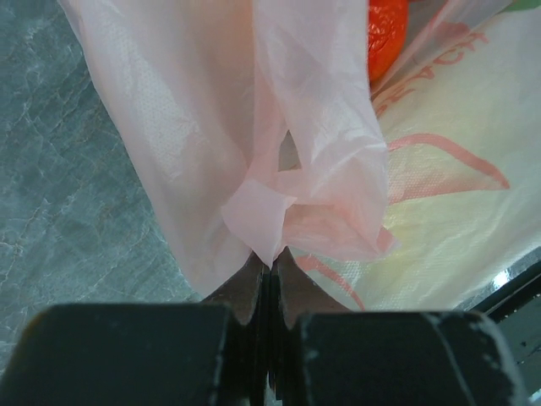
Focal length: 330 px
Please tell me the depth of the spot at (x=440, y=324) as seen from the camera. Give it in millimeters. It's roughly 33 mm from the lens.
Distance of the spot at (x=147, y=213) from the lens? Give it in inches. The camera is 10.7 in from the spot at (x=147, y=213).
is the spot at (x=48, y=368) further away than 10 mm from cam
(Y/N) Y
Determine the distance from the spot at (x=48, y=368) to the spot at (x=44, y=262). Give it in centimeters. 28.7 cm
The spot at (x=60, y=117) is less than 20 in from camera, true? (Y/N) Y
